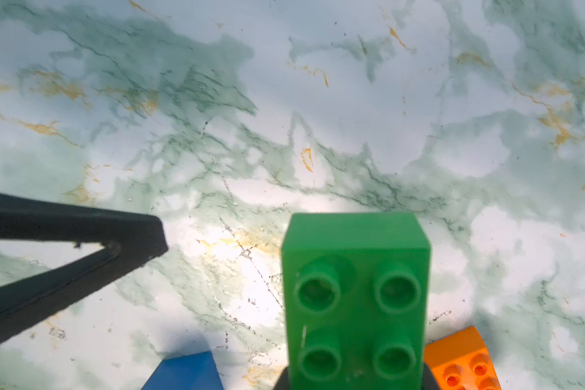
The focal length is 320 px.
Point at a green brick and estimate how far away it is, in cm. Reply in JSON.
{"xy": [354, 258], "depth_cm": 6.8}
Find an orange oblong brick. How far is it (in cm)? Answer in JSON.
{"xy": [457, 359], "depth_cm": 18.1}
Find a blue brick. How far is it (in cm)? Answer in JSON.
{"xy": [183, 381], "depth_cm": 18.0}
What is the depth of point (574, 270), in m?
0.191
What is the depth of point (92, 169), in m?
0.174
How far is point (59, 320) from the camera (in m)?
0.194
